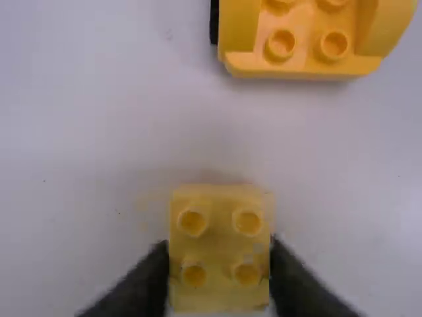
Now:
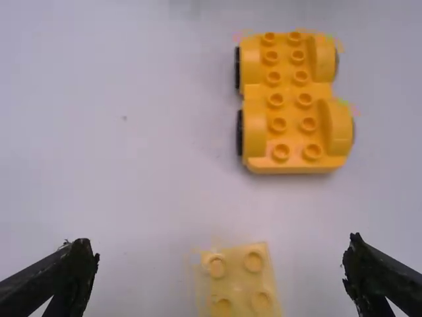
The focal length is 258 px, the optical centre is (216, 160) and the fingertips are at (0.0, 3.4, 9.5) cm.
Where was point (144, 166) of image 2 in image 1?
[67, 58]
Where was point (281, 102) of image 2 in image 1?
out of view
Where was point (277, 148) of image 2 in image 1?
[276, 38]
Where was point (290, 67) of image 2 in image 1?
out of view
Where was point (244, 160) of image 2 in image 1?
[219, 54]
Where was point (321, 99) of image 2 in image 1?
out of view
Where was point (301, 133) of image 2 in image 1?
[319, 9]
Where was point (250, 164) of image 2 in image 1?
[229, 62]
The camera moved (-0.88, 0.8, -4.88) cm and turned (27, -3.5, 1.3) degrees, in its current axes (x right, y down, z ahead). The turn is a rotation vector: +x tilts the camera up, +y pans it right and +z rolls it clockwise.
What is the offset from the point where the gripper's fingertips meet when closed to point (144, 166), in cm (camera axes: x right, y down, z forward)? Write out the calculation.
Same point in image 1: (67, 58)
Lens distortion: small
With the camera's turn undone = (67, 58) rotated by (-27, 3.5, -1.3) degrees = (95, 189)
Shift in x = 95 − 144 = -49 px
Pixels from centre = 95 − 216 = -121 px
Depth = (focal length × move right − pixels from centre × move ahead) ÷ shift = (258 × (-0.88) − (-121) × (-4.88)) ÷ (-49) = (-227.04 − 590.48) ÷ (-49) = -817.52 ÷ (-49) = 16.7 cm
Right of the camera = (x − centre x) × depth ÷ focal length = (144 − 216) × 16.7 ÷ 258 = -4.7 cm
Down from the camera = (y − centre y) × depth ÷ focal length = (166 − 160) × 16.7 ÷ 258 = 0.4 cm
From the fingertips = (right, down, depth) − fingertips = (-4.7, 0.4, 16.7) − (0.0, 3.4, 9.5) = (-4.7, -3.0, 7.2) cm
Is that point where the fingertips would close? no
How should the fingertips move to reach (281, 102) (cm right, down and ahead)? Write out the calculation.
Same point in image 1: out of view, so can't triangulate
Depth by eye ≈ 14.7 cm
Right of the camera = (x − centre x) × depth ÷ focal length = (281 − 216) × 14.7 ÷ 258 = 3.7 cm
Down from the camera = (y − centre y) × depth ÷ focal length = (102 − 160) × 14.7 ÷ 258 = -3.3 cm
From the fingertips = (right, down, depth) − fingertips = (3.7, -3.3, 14.7) − (0.0, 3.4, 9.5) = (3.7, -6.7, 5.2) cm
Is that point where the fingertips would close? no
